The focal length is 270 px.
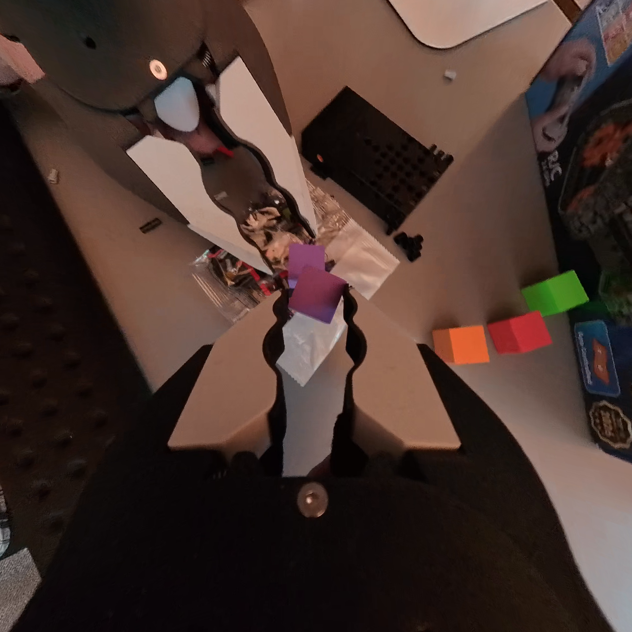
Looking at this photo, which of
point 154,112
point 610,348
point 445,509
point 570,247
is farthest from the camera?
point 570,247

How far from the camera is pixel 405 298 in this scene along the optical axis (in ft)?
0.709

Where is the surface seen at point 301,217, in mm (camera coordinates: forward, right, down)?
(176, -10, -65)

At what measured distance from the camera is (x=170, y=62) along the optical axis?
115mm

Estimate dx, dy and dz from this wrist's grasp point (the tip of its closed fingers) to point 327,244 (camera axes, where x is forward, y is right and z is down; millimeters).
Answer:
(62, 9, -43)

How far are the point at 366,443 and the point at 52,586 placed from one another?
64 mm

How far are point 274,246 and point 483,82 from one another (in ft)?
0.831

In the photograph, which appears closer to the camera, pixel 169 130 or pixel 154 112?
pixel 154 112

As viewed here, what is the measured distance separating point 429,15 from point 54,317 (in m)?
0.410

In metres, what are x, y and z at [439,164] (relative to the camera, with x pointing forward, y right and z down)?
(0.207, 0.097, -0.118)

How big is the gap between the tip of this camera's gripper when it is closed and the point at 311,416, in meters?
0.102

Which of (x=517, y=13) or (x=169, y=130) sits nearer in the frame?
(x=169, y=130)

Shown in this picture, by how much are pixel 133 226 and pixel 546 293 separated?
324 mm

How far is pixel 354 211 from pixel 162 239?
158 mm

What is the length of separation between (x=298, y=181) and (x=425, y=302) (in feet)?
0.440

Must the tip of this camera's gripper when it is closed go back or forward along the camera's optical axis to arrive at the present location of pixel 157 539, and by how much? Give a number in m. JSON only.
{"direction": "back", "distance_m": 0.108}

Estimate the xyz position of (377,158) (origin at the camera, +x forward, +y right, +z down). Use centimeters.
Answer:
(20.5, 4.7, -12.1)

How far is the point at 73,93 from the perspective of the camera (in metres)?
0.108

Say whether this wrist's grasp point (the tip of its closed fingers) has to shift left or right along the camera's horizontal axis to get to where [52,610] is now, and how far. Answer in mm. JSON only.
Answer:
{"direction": "left", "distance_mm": 40}

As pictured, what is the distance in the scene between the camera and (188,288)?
0.207 metres

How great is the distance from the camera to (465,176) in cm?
23.4

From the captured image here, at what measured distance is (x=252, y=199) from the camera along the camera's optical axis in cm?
22.0

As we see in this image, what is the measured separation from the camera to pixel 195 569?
0.041 meters

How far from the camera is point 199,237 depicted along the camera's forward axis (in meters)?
0.213

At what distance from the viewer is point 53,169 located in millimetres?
213

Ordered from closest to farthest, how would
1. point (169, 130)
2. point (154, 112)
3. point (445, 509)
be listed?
point (445, 509) < point (154, 112) < point (169, 130)

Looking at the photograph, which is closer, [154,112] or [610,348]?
[154,112]
